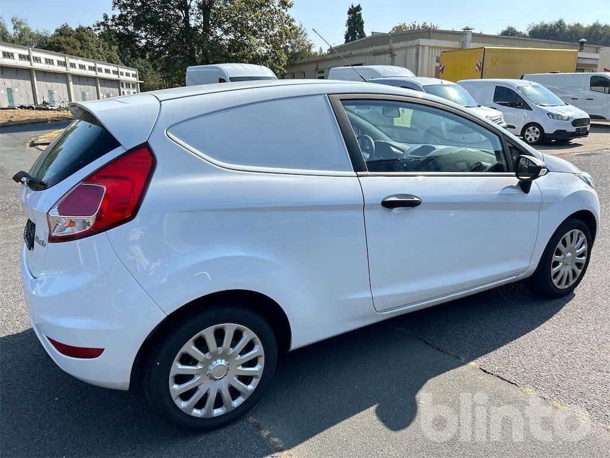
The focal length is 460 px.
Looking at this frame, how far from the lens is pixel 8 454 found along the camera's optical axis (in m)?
2.20

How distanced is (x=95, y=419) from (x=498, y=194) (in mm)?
2791

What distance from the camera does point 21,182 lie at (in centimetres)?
261

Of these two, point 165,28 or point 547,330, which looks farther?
point 165,28

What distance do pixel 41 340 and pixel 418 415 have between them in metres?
1.96

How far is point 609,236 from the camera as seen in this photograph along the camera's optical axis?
5.46 metres

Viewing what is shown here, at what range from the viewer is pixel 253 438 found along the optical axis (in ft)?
7.65

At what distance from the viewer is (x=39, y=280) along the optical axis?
7.14 feet

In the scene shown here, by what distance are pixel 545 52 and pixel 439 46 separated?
5690 millimetres

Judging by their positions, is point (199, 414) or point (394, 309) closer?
point (199, 414)

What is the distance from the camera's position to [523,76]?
18.9m

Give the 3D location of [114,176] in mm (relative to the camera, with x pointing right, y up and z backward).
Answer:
(-846, 231, -2051)

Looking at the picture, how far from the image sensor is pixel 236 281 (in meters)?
2.20

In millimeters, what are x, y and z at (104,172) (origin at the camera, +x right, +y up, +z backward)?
(-896, 254, -2070)

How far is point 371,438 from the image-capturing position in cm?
231

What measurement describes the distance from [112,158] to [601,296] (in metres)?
3.89

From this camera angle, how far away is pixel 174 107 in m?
2.28

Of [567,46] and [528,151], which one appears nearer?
[528,151]

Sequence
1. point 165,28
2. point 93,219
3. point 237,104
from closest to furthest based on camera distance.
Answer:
1. point 93,219
2. point 237,104
3. point 165,28

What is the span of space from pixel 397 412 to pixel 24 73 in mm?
53011

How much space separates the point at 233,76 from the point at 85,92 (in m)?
47.4

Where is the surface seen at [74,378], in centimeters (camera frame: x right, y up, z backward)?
(-140, -91, -280)

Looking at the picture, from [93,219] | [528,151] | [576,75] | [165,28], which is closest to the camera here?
[93,219]
